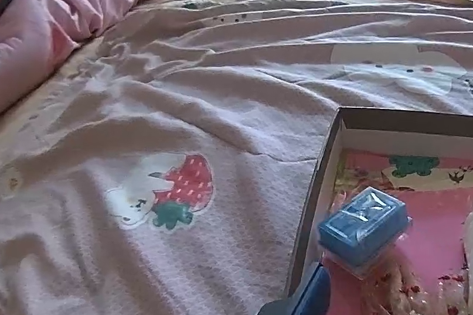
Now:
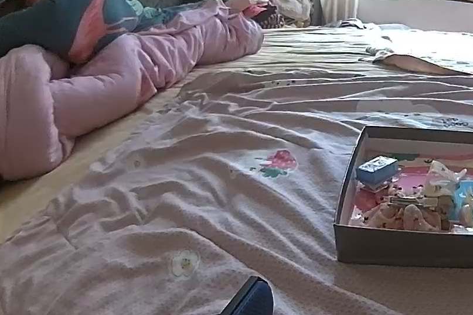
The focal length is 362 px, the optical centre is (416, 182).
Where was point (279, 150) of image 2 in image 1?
[189, 154]
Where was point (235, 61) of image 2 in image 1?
out of view
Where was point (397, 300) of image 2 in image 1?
out of view
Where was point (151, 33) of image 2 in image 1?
out of view
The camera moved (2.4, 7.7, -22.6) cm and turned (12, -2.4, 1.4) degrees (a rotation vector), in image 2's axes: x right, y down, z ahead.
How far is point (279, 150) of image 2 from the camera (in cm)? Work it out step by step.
In image 1: (189, 154)
Lens distortion: too large to triangulate
Depth ≈ 46.8 cm
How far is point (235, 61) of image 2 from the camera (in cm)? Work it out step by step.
In image 1: out of view, so can't triangulate
Depth ≈ 104.6 cm
